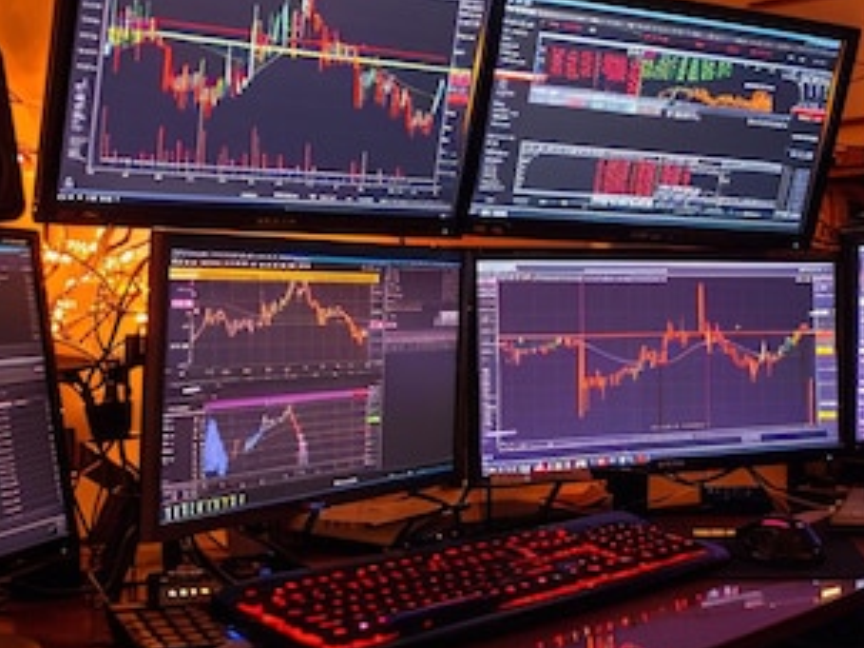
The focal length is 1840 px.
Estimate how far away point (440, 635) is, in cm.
174.4
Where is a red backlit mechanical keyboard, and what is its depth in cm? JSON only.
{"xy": [460, 586], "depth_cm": 184.3}
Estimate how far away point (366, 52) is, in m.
2.118
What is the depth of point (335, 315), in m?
2.038
